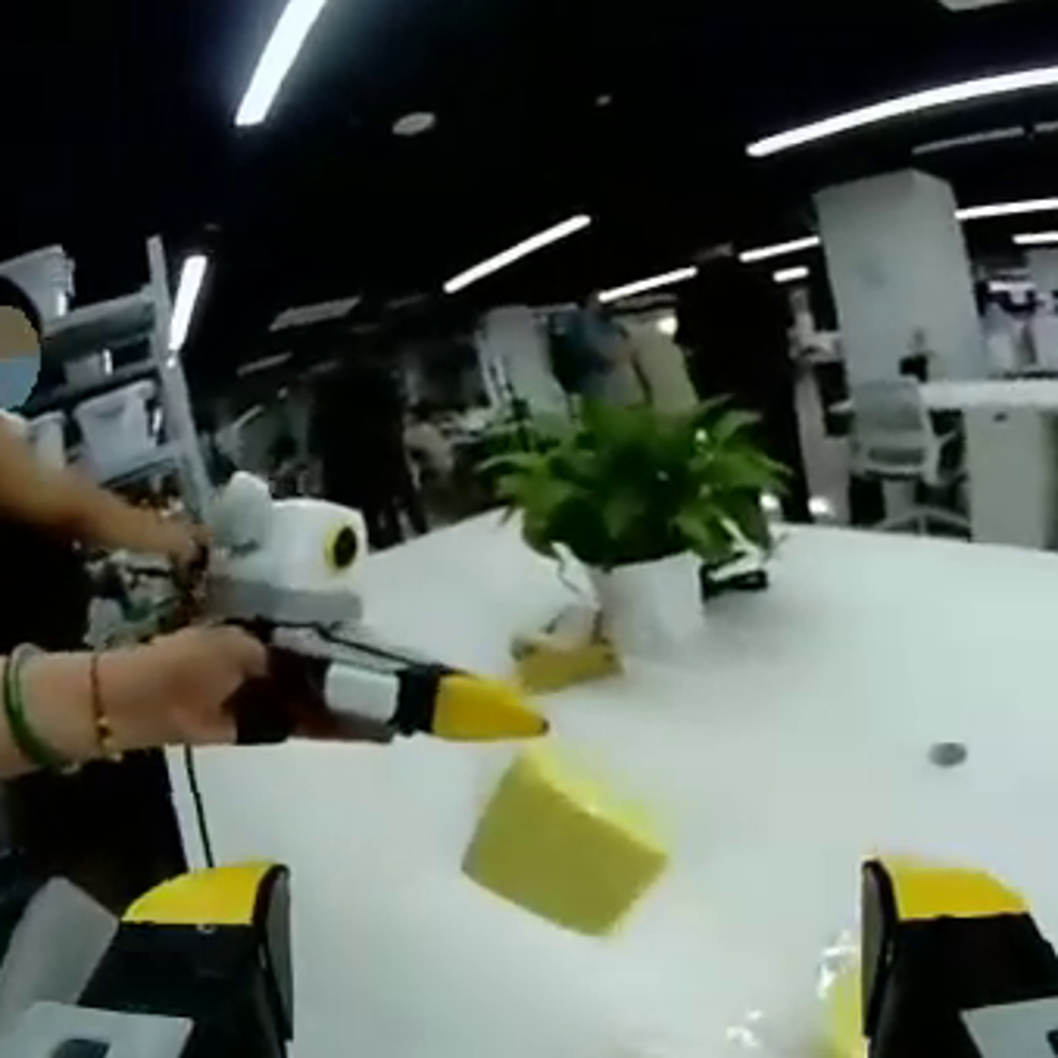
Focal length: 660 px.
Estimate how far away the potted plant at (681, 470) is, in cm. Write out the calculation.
Real span ≈ 28.2 cm
Edges: (579, 557), (746, 416)
Span in pixels = sqrt((746 - 579)^2 + (557 - 416)^2) = 219 px
Distance = focal length * real span / span in pixels = 660 * 28.2 / 219 = 85.0 cm
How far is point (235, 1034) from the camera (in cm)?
5.9
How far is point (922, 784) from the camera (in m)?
0.489
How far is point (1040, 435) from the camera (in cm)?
244.8
